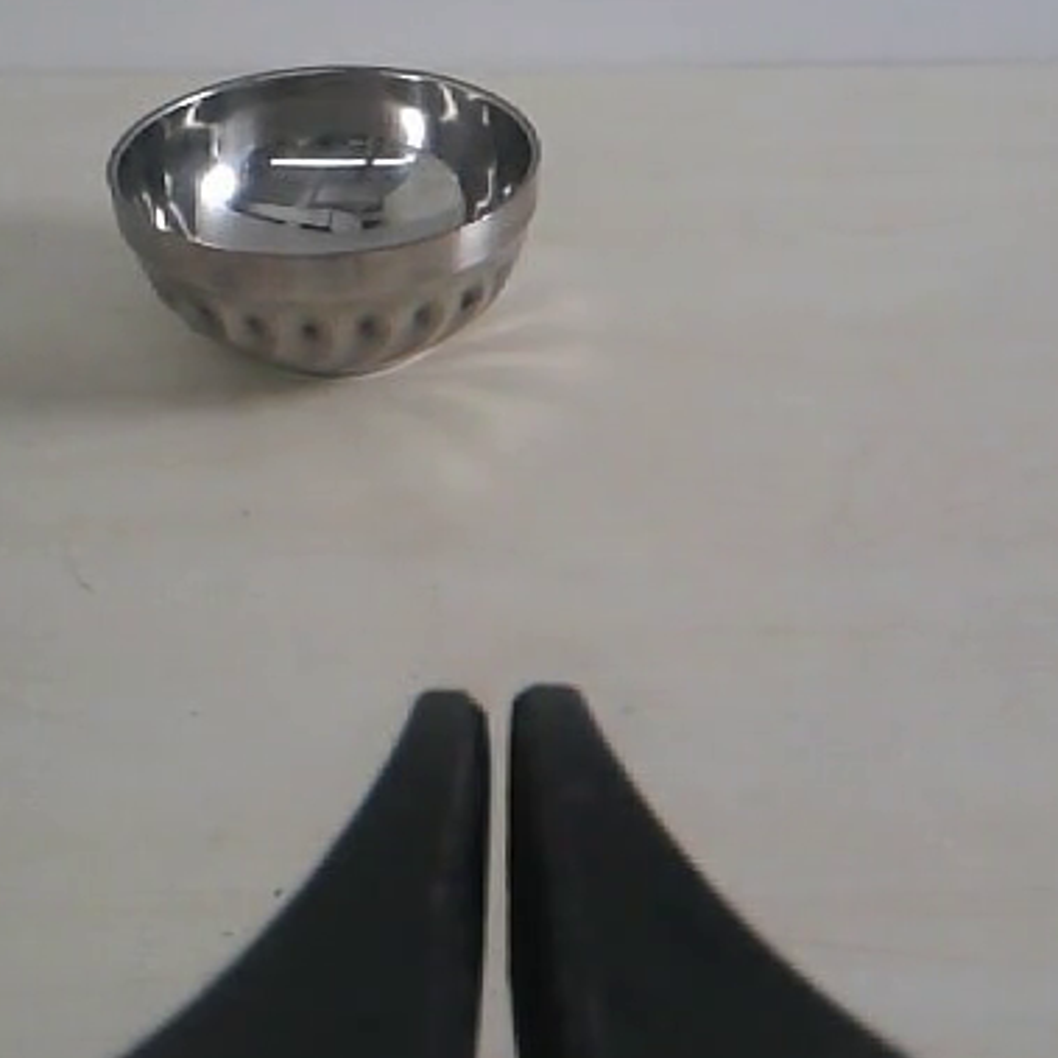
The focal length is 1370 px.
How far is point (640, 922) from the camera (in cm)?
8.0
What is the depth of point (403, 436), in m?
0.430
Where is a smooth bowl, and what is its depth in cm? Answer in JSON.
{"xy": [330, 216], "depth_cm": 46.4}
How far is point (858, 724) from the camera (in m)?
0.336
